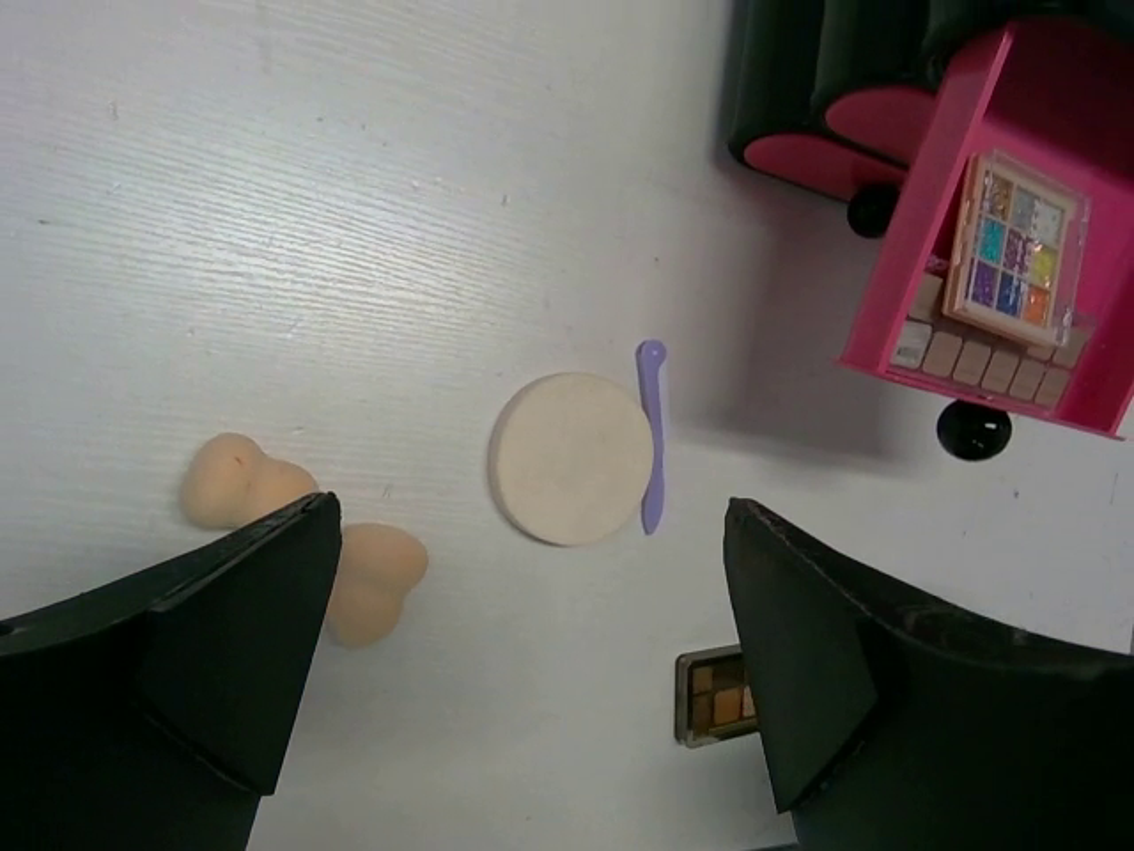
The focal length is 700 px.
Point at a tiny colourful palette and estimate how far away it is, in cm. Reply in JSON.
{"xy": [1014, 270], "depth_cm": 30.1}
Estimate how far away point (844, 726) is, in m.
0.086
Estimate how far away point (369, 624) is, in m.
0.296
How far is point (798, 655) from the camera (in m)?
0.102
